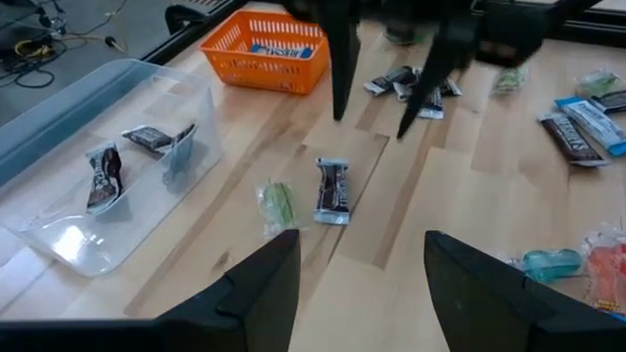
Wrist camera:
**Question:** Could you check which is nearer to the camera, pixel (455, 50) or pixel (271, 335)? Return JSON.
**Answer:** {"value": "pixel (271, 335)"}

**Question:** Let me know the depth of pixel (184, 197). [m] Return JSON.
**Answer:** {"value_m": 0.356}

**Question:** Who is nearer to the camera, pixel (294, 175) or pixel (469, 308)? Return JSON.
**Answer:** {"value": "pixel (469, 308)"}

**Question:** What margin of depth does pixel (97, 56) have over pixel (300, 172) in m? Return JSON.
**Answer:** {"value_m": 2.150}

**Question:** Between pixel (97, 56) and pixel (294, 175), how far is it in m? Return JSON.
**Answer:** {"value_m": 2.715}

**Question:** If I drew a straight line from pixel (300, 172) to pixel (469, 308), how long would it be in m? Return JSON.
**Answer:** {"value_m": 0.295}

